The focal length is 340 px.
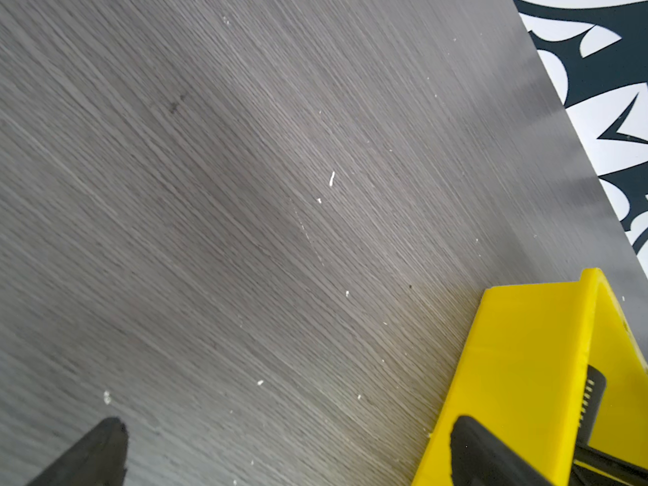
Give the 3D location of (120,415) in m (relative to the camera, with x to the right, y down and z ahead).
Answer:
(-0.081, 0.064, 0.121)

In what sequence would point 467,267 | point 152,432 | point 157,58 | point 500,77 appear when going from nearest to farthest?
1. point 152,432
2. point 157,58
3. point 467,267
4. point 500,77

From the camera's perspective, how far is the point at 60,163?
4.76 inches

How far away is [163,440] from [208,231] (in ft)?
0.289

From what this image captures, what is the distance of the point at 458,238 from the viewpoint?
0.977 ft

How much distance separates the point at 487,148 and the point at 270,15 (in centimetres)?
24.5

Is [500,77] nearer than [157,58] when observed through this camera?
No

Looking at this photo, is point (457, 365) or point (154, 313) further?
point (457, 365)

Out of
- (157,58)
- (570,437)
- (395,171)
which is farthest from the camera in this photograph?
(395,171)

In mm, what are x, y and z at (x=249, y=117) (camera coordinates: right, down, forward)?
(-42, -65, 183)

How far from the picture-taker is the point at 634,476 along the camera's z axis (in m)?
0.221

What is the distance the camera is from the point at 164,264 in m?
0.141

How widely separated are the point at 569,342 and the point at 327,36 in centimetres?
23.9

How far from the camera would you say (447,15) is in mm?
346

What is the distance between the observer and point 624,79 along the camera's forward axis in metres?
0.486

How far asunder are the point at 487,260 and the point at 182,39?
28.8 centimetres

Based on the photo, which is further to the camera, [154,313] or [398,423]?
[398,423]

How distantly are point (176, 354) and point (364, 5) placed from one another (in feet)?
0.868

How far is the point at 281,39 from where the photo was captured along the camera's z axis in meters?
0.206

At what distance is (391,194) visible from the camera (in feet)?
0.823

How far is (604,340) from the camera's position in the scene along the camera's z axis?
283mm

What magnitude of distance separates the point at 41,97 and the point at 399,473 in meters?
0.266

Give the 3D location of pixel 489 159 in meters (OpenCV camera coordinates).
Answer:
(0.156, -0.075, 0.356)
